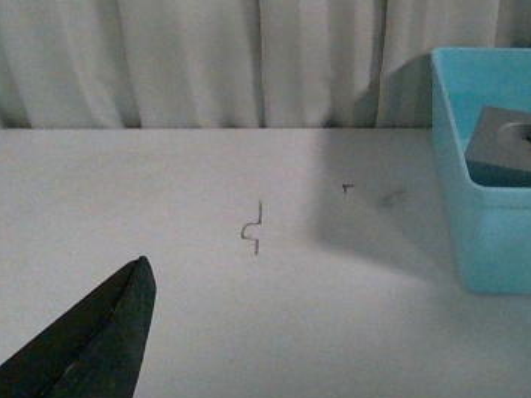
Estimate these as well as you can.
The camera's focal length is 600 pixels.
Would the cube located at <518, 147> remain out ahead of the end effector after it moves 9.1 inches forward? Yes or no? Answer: yes
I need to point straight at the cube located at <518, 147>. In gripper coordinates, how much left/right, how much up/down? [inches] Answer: 5.6 to the right / 6.9 down
